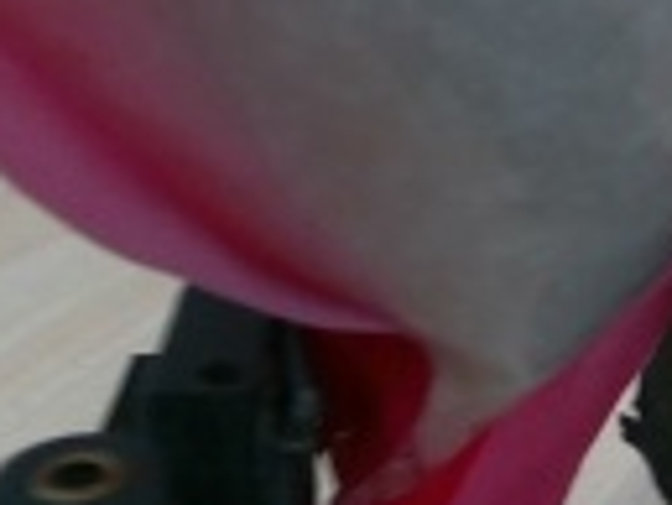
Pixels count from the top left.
- How long would a straight line from the surface at <23, 283> to the surface at <195, 465> be?
- 11.7 centimetres
- Is it the case that the surface at <195, 465> is closer to the camera than the surface at <13, 377>? Return a boolean.
- True
- How far is the surface at <23, 283> from me, looking through this camera?
- 18.6 centimetres
- Does the gap between the lens and the surface at <612, 481> exceed 20 centimetres? Return a boolean.
- False
- How far is it from the surface at <13, 377> over to the surface at <612, 481>?
- 8.9 centimetres
